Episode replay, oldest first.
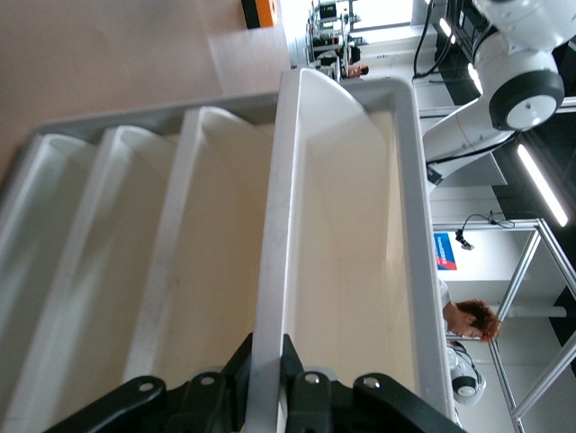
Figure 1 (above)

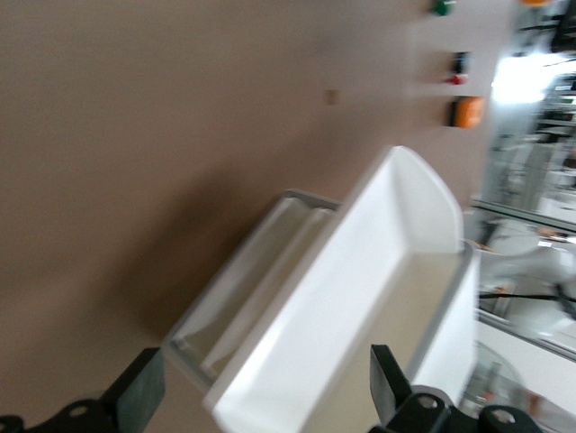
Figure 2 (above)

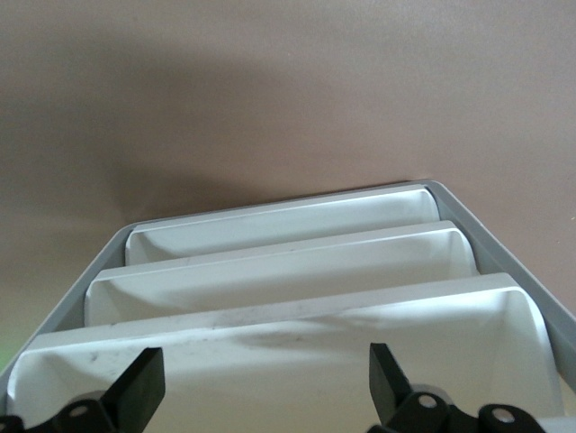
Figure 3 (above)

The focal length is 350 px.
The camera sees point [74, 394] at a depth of nineteen centimetres.
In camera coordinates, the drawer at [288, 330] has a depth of seventeen centimetres.
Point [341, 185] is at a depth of thirty-one centimetres.
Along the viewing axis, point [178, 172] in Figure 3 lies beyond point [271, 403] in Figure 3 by ten centimetres.
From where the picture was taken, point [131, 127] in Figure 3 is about twenty-seven centimetres away.
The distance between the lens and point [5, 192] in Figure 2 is twenty-nine centimetres.
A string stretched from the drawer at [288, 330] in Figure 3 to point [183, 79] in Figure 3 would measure twenty centimetres.
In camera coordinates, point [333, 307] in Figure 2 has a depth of thirty-four centimetres.
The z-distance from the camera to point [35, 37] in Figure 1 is twenty-nine centimetres.
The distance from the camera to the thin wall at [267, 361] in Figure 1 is fourteen centimetres.
